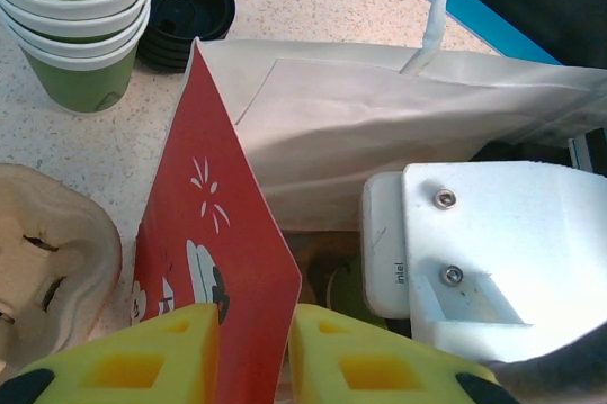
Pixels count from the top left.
Prompt: Along the approach direction, how far must the gripper still advance to reach the black lid at column 194, row 2? [millimeters] Roughly is fine.
Response: 320 millimetres

Prompt: does the gripper's pointing line pass within 24 millimetres of the black lid at column 194, row 2
(yes/no)
Response: no

